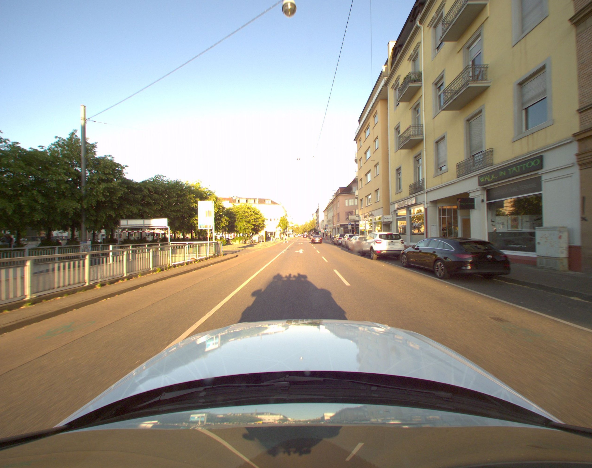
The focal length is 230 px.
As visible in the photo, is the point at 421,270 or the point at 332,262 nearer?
the point at 421,270

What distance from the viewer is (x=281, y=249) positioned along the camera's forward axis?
2387 cm

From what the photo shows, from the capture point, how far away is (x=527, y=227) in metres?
10.7

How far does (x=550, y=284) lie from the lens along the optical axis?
5913 mm

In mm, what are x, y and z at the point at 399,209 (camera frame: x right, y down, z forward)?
(10071, -2350, 21787)

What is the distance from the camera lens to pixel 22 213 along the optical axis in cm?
1367

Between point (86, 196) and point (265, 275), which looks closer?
point (265, 275)

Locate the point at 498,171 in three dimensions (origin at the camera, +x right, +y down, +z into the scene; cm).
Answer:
(943, -284, 1026)

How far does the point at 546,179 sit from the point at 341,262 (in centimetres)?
863

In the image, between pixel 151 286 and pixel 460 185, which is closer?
pixel 151 286

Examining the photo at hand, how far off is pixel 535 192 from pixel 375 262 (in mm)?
6960

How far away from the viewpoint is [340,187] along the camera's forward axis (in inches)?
2302

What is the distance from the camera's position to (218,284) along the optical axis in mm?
7302

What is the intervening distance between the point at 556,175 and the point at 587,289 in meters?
4.81

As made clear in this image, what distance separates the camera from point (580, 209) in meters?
7.19

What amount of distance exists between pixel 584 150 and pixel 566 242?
2961mm

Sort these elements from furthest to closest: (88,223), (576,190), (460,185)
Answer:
1. (88,223)
2. (460,185)
3. (576,190)

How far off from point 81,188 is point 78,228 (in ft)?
10.6

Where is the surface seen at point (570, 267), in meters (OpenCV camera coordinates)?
(9.36, 1.12, 7.46)

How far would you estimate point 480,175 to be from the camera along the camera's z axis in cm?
1115

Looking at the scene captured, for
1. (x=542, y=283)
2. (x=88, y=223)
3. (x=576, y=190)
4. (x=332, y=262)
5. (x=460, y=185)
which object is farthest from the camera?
(x=88, y=223)

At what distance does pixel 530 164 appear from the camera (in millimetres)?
8678

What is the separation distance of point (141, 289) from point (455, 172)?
16.4 m
